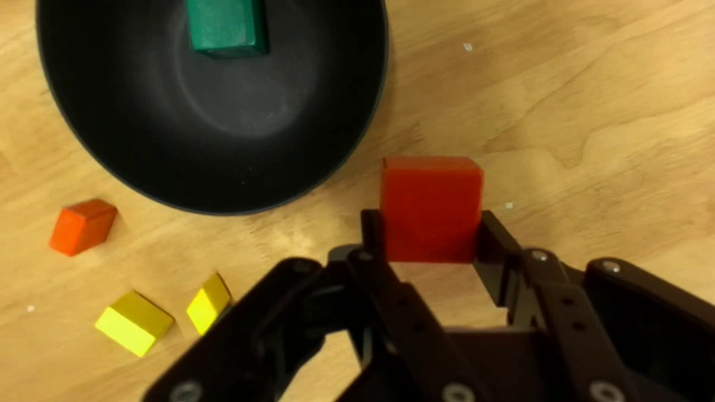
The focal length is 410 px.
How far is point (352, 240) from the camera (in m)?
0.28
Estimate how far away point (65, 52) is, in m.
0.21
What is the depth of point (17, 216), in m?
0.28
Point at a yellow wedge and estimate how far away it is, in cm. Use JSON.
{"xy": [209, 302], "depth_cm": 26.4}
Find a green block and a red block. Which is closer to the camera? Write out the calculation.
Green block: at (224, 24), depth ~ 22.5 cm
Red block: at (431, 209), depth ~ 14.9 cm
Comparison: 14.9 < 22.5
Closer to the camera: red block
